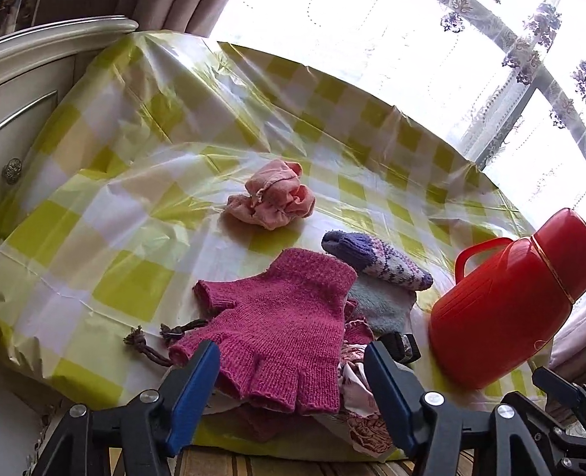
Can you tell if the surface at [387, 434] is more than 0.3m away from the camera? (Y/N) N.
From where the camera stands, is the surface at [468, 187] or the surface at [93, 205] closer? The surface at [93, 205].
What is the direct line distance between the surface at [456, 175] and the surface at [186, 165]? Approx. 0.613m.
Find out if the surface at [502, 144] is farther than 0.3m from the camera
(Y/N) Y.
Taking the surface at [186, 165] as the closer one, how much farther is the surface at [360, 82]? Approx. 0.259m.
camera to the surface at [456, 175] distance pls Approx. 0.577m.
